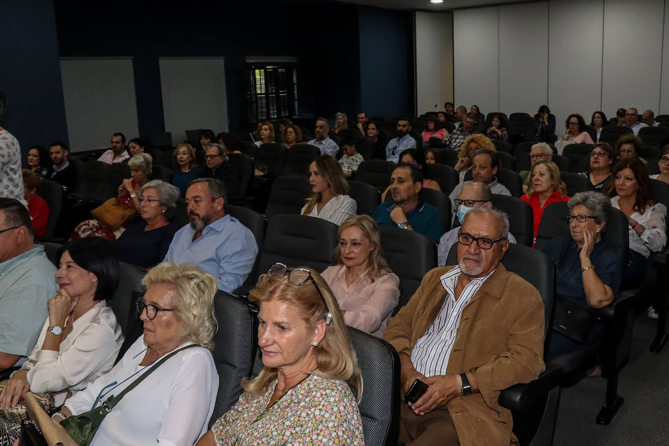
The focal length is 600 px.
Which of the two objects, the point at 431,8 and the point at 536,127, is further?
the point at 431,8

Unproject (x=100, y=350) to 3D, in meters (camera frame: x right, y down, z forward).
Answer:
(-0.87, 0.47, 2.29)

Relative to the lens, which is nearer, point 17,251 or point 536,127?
point 17,251

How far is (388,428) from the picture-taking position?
1622 mm

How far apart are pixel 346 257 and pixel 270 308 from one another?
118cm

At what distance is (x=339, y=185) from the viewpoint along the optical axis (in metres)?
4.26

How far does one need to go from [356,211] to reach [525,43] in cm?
1053

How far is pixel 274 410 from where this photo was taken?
1583mm

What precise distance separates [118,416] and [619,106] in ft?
42.0

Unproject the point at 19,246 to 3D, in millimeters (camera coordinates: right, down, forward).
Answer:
(-1393, 104, 2723)

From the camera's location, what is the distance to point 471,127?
326 inches

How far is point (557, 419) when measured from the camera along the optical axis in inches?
115

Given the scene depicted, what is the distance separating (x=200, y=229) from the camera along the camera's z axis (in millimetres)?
3449

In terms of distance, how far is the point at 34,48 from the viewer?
743 cm

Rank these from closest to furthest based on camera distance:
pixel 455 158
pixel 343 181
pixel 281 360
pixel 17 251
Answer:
pixel 281 360
pixel 17 251
pixel 343 181
pixel 455 158

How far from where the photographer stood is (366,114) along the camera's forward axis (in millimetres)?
12937

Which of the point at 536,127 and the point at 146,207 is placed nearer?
the point at 146,207

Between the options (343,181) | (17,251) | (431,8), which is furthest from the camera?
(431,8)

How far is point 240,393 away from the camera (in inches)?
79.1

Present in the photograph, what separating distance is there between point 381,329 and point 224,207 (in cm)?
138

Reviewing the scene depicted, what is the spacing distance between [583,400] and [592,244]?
0.85m

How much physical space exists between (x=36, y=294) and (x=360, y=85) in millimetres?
11054

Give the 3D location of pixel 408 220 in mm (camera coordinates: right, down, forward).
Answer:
(474, -18, 3850)
